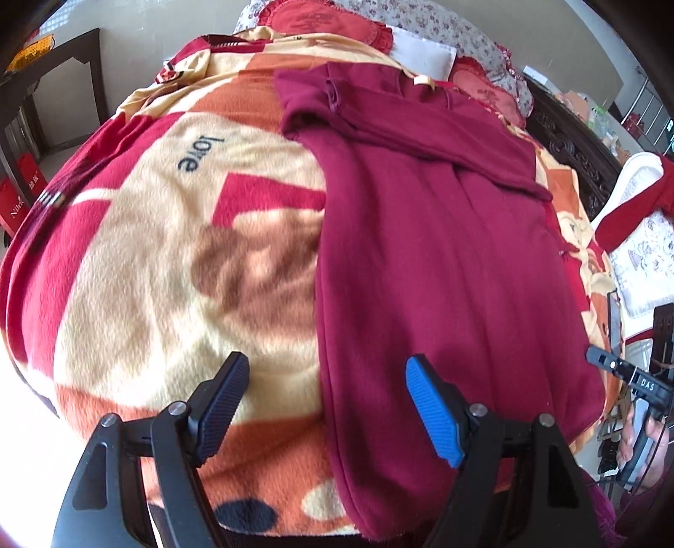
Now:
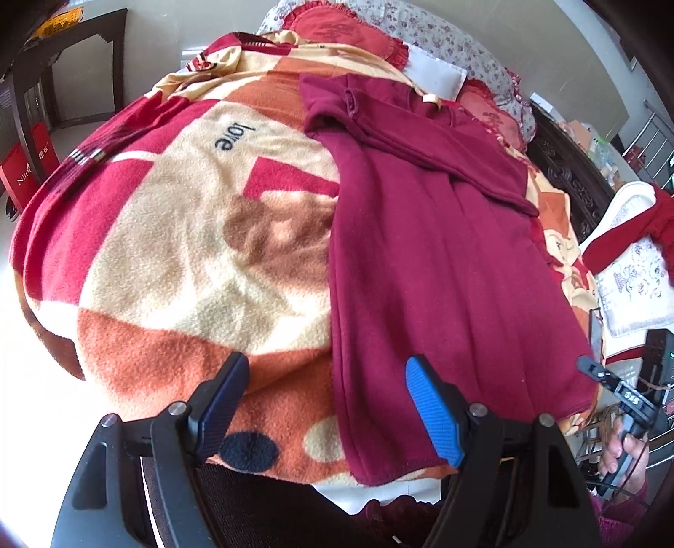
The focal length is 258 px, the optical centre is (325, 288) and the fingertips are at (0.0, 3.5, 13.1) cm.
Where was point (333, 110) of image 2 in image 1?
[313, 105]
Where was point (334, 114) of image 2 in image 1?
[313, 109]
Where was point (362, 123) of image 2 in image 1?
[347, 116]
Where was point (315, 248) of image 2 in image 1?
[300, 282]
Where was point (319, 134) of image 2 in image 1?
[299, 135]
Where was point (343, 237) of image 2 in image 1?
[332, 261]
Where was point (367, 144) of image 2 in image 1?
[355, 140]
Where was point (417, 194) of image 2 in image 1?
[418, 192]
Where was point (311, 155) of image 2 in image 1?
[291, 161]
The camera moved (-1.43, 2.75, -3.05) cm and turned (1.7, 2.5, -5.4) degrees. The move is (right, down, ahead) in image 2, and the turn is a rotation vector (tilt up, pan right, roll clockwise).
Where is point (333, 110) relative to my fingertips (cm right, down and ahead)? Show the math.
In image 1: (313, 105)
Lens distortion: too large to triangulate
Depth by eye ≈ 22.7 cm
Right of the camera ≈ 0.9 cm
Down from the camera ≈ -18.8 cm
From the fingertips = (right, down, depth) - fingertips = (0.9, -18.8, 22.7) - (0.0, 3.5, 13.1) = (0.9, -22.3, 9.6) cm
If I closed now, would that point be between the fingertips? no
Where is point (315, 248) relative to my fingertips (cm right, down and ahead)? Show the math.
In image 1: (300, 282)
Lens distortion: small
Without the rotation = (300, 282) rotated by (-1.7, -2.5, 5.4) degrees = (289, 287)
Disparity in y = 287 - 248 = 39 px
Pixels from centre = 287 - 288 = -1 px
Depth = (focal length · move down - pixels from centre · move ahead) / disparity = (258 · 2.75 - (-1) · (-3.05)) / 39 = (709.5 - 3.05) / 39 = 706.45 / 39 = 18.1 cm
Right of the camera = (x - centre x) · depth / focal length = (315 - 325) · 18.1 / 258 = -0.7 cm
Down from the camera = (y - centre y) · depth / focal length = (248 - 288) · 18.1 / 258 = -2.8 cm
From the fingertips = (right, down, depth) - fingertips = (-0.7, -2.8, 18.1) - (0.0, 3.5, 13.1) = (-0.7, -6.3, 5.0) cm
If I closed now, would that point be between the fingertips? no
